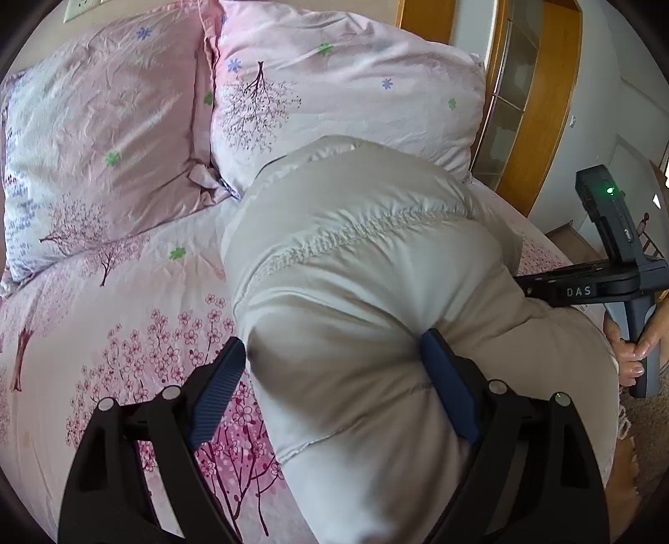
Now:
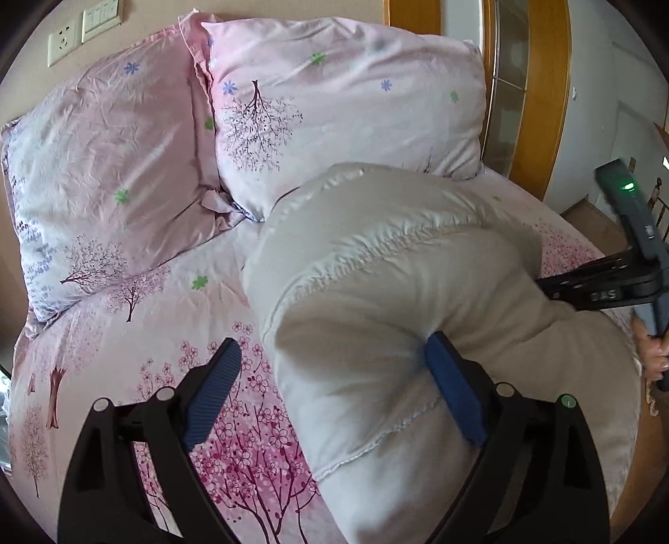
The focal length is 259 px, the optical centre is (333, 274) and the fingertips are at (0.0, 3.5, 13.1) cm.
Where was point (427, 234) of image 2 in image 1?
[415, 219]
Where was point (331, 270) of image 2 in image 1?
[312, 243]
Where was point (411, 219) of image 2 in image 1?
[400, 201]
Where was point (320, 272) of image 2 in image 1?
[300, 244]
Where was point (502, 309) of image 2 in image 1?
[482, 303]
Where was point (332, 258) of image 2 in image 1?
[314, 230]
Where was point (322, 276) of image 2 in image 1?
[302, 248]
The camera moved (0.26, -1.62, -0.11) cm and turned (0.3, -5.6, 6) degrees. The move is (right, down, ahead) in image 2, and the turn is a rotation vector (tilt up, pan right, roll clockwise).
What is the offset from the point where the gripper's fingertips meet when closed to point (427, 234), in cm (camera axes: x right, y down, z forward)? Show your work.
Same point in image 1: (415, 219)
Lens distortion: too large to triangulate
Depth ≈ 13.0 cm
Right of the camera ≈ 5.0 cm
Down from the camera ≈ -2.1 cm
Offset = (right, down, depth) − fingertips = (5.0, -2.1, 13.0) − (0.0, 3.5, 13.1) = (5.0, -5.6, -0.1) cm
If I closed now, would that point be between the fingertips? no
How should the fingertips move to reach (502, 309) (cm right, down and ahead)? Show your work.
Same point in image 1: (482, 303)
Lens distortion: too large to triangulate
Depth ≈ 12.1 cm
Right of the camera ≈ 9.4 cm
Down from the camera ≈ 2.0 cm
Offset = (right, down, depth) − fingertips = (9.4, 2.0, 12.1) − (0.0, 3.5, 13.1) = (9.4, -1.5, -1.0) cm
If I closed now, would that point be between the fingertips? no
